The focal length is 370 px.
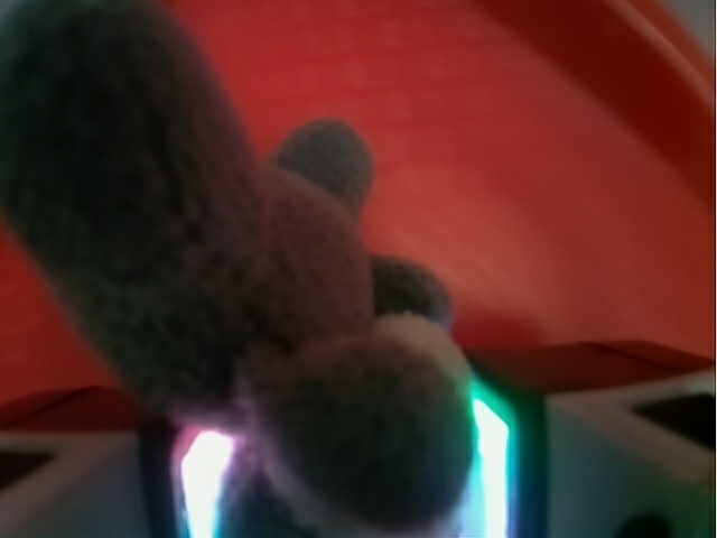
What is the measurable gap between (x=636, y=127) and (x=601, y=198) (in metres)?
0.019

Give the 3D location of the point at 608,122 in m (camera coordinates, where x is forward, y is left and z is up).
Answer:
(0.081, -0.063, 0.035)

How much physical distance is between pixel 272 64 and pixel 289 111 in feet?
0.041

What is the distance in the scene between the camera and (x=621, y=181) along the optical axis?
0.082 metres

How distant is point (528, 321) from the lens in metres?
0.083

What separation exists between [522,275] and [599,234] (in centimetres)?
2.1

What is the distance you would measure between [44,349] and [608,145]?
0.146m

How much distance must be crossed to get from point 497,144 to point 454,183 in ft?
0.045

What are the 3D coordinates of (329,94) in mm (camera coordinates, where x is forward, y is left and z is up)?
(85, 2, 42)

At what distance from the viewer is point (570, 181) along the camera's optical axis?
0.083m

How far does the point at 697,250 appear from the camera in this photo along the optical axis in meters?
0.080

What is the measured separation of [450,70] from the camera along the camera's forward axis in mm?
83

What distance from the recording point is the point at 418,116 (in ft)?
0.276

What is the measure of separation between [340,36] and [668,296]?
0.099 meters

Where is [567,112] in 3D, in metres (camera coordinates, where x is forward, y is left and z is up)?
(0.082, -0.053, 0.038)

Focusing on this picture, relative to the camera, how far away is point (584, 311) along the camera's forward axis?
0.271ft

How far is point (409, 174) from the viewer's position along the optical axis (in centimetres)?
8.4

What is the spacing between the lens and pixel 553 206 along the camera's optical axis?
3.27 inches
